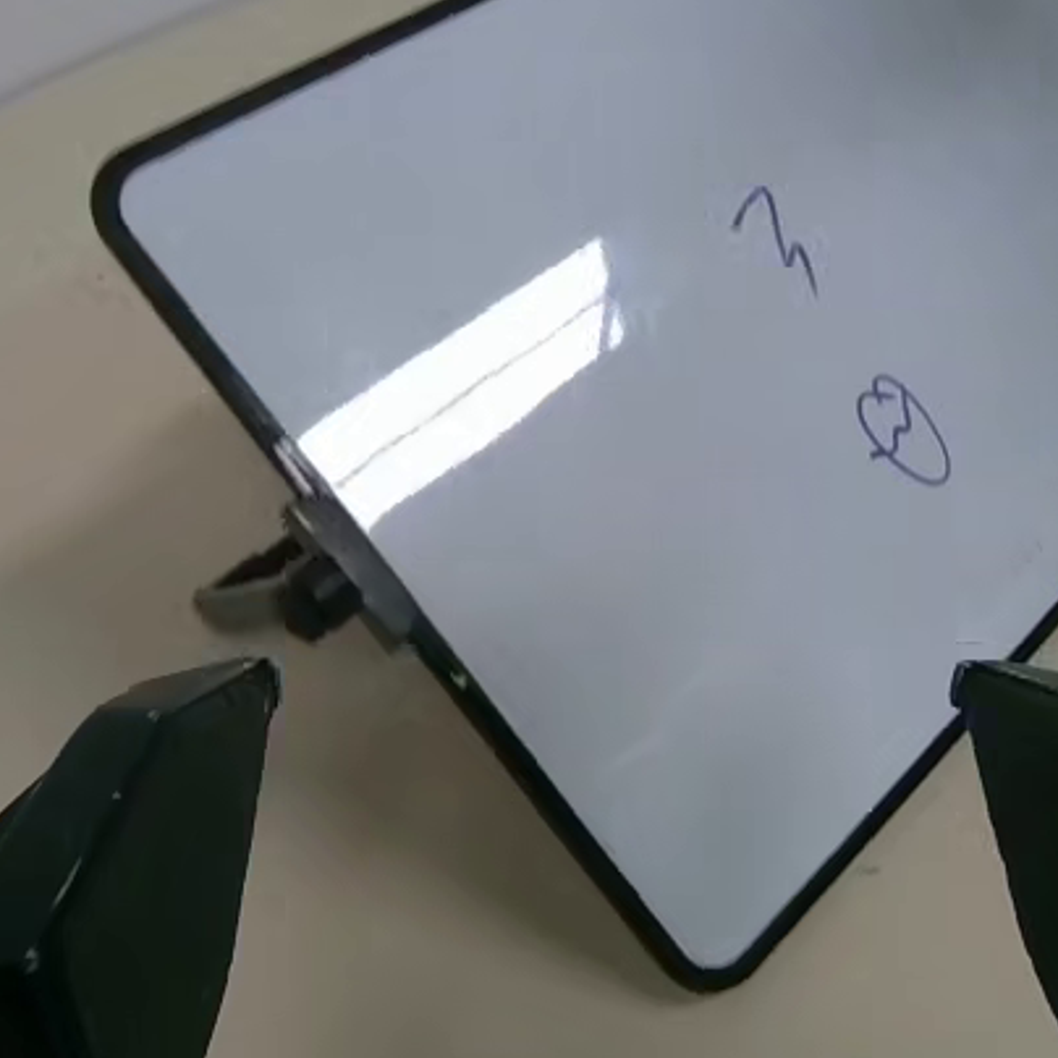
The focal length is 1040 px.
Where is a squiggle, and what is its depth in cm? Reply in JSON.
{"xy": [907, 430], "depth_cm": 24.3}
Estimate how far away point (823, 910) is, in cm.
21.7
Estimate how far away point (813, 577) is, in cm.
22.7
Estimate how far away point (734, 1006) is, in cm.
21.0
